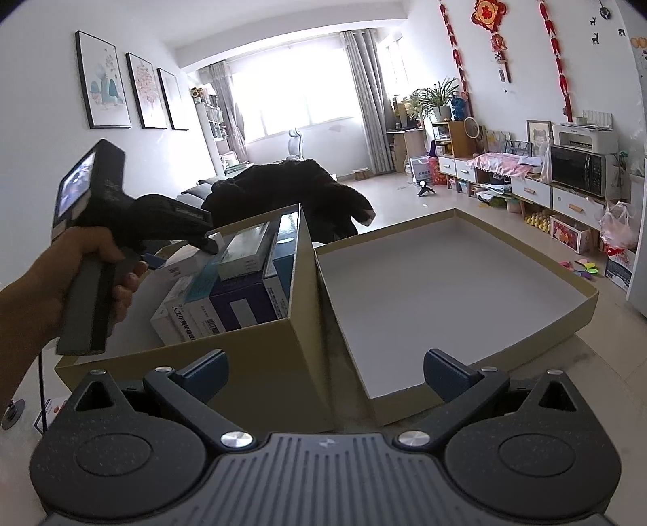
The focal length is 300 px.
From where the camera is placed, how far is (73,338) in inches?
5.24

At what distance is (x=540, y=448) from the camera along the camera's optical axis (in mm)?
44

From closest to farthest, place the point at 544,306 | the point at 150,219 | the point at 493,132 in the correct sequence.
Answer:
1. the point at 150,219
2. the point at 544,306
3. the point at 493,132

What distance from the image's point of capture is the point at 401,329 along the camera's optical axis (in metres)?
0.29

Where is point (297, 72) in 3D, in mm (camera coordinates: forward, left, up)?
(3727, 440, 3074)

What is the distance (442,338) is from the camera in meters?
0.26

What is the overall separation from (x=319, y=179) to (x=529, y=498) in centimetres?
97.7

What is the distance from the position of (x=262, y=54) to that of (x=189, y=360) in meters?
4.85

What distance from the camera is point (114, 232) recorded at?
0.17 metres

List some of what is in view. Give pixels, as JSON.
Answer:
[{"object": "small card", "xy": [52, 409]}]

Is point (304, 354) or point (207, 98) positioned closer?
point (304, 354)

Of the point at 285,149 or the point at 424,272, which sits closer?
the point at 424,272

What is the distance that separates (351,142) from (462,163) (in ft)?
7.22

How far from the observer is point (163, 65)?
82.35 inches

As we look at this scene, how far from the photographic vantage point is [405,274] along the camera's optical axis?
37.0 cm

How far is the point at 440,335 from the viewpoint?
0.883ft

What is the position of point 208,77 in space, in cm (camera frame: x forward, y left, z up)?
(347.9, 174.5, 297.4)

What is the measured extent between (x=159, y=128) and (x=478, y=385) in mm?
2671
